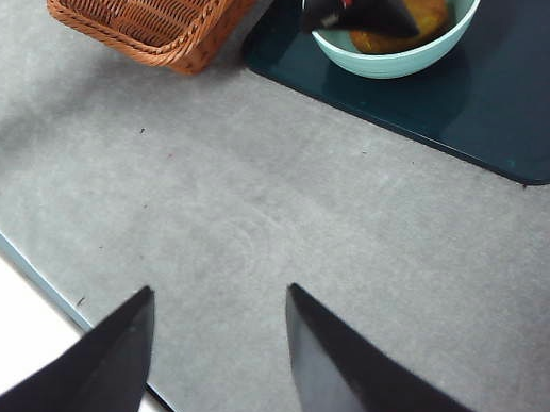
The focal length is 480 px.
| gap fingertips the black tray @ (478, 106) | 0.294 m. |
